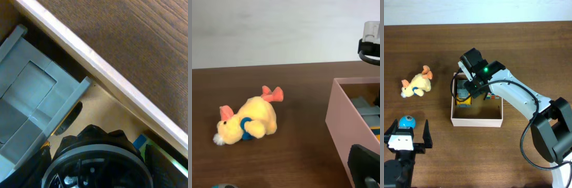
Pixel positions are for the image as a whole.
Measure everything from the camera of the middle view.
Input: How far does the camera sit from the yellow plush duck seen at (249, 122)? Reply in plain English.
Output: It's 0.295 metres away.
Input: I'm aiming for the yellow plush duck seen at (249, 122): left or right from here? Reply in plain English.
Output: Left for the yellow plush duck seen at (249, 122).
